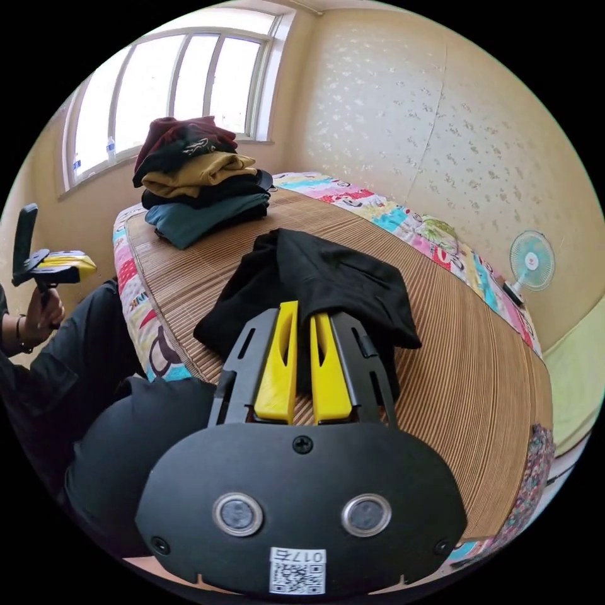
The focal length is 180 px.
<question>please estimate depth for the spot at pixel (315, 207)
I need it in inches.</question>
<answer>It's about 29.5 inches away.</answer>
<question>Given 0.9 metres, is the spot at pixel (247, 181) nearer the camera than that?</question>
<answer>yes</answer>
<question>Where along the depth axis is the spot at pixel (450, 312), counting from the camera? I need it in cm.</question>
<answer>43.0 centimetres, roughly.</answer>
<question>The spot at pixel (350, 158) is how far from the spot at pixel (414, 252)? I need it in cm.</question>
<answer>Around 124.8 centimetres.</answer>
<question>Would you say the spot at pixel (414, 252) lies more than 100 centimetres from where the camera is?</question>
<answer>no</answer>
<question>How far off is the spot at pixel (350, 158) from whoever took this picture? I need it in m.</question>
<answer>The depth is 1.222 metres.</answer>
